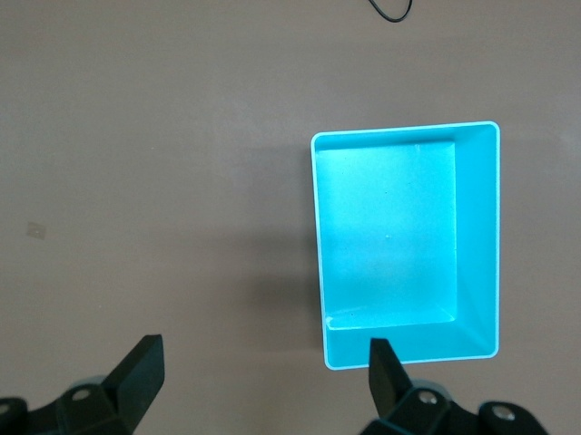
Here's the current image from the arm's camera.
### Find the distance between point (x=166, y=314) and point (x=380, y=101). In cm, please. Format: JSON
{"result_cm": 47.6}

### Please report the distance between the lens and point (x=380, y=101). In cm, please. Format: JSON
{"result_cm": 53.2}

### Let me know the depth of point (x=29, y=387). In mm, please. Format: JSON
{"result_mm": 580}

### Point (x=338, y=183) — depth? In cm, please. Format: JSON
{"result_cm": 54.5}

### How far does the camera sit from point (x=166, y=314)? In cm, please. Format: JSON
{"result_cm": 56.8}

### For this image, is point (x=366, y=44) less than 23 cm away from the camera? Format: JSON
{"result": false}

